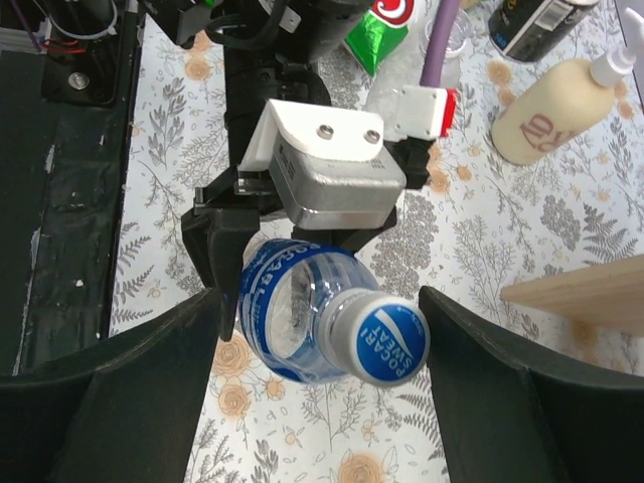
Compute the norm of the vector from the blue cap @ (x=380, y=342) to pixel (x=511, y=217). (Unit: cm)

43

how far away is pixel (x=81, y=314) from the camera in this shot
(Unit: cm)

36

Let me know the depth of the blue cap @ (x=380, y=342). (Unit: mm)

122

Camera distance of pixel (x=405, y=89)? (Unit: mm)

153

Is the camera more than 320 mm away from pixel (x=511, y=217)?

Yes

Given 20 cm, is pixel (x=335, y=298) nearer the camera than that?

Yes

